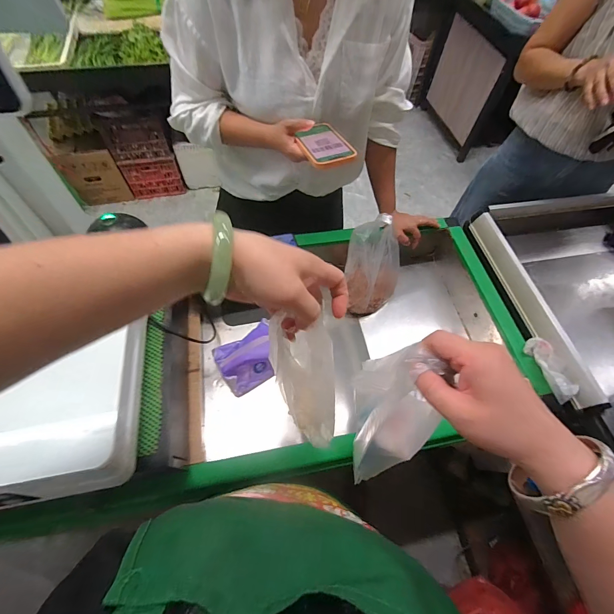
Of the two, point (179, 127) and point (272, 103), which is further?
point (179, 127)

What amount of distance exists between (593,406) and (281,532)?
0.679 metres

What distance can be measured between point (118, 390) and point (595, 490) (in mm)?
471

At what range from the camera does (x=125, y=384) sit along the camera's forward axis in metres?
0.424

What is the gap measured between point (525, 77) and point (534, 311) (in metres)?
0.670

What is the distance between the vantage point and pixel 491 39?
1.949 metres

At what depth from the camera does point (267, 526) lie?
249 millimetres

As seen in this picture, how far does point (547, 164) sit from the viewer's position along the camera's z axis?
0.991 metres

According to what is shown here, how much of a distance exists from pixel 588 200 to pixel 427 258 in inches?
18.29

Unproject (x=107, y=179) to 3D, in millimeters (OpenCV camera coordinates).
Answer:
(-1181, -756, 1876)

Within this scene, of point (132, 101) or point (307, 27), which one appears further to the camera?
point (132, 101)

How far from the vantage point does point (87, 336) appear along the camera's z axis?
22.0cm

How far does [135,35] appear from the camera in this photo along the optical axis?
1.414m

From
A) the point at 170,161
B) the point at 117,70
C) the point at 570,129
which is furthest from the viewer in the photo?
the point at 170,161

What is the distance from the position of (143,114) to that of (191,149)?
295mm

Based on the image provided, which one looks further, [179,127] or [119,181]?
[119,181]

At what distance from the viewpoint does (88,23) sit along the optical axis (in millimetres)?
1494

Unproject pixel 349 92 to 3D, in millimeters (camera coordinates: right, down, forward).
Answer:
(80, -408, 602)

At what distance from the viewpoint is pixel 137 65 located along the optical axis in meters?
1.433

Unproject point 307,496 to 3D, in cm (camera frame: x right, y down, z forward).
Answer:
(0.0, 23.6, 39.4)

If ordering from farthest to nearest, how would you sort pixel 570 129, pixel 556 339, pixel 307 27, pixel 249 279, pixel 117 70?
pixel 117 70
pixel 570 129
pixel 556 339
pixel 307 27
pixel 249 279

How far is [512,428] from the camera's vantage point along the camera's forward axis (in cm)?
20.6

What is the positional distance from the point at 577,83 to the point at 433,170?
168.1 cm
